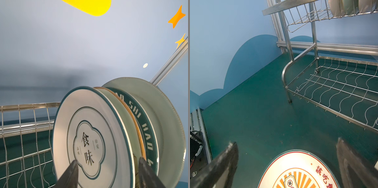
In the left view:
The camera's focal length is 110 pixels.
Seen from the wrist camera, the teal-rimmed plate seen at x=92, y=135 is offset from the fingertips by 1 inch to the left.
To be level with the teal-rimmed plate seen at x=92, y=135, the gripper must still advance 2 inches.
